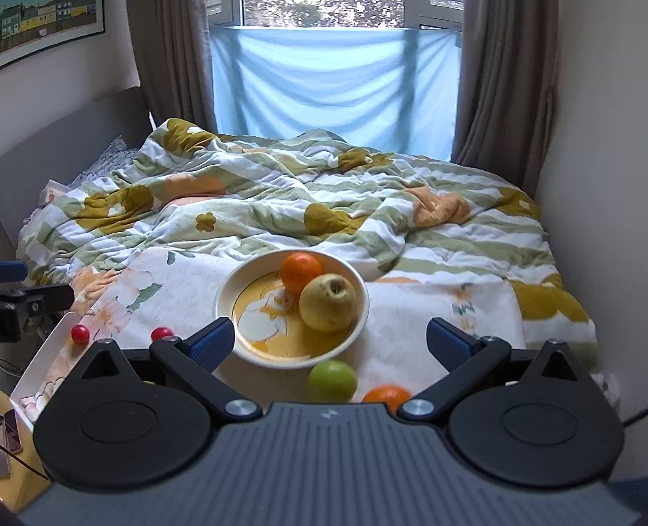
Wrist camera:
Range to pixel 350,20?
114.7 centimetres
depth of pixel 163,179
94.9 centimetres
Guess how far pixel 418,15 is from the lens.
104.7 centimetres
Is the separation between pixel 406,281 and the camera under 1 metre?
yes
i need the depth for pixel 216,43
128.0 centimetres
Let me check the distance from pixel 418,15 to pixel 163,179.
131.2 centimetres
